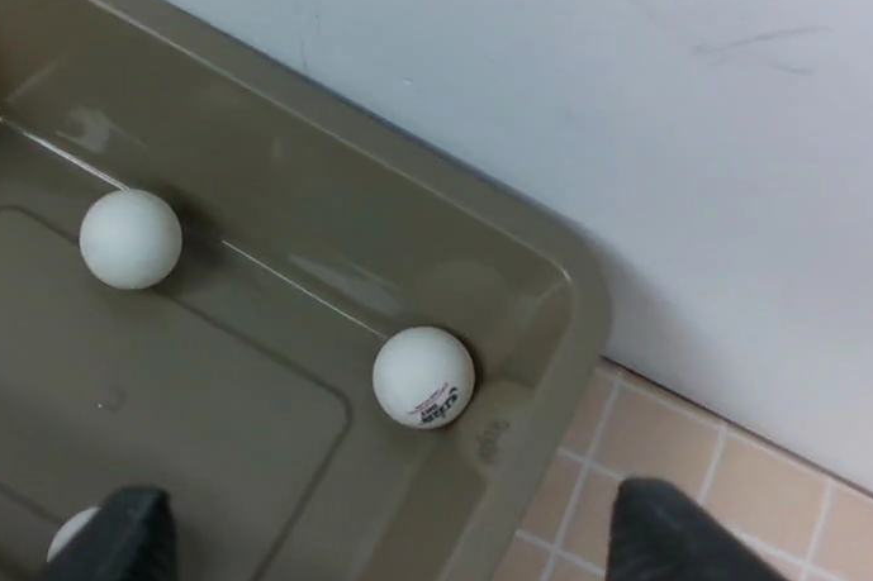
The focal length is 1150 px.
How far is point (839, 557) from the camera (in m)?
0.473
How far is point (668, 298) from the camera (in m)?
0.449
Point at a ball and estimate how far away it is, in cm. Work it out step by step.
Location: (132, 224)
Endpoints: (79, 239), (181, 239)
Apparent span = 181 - 79 = 102 px
Physical span ≈ 4.0 cm
Depth = focal length * physical span / apparent span = 1150 * 4.0 / 102 = 45.1 cm
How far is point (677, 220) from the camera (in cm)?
40.8
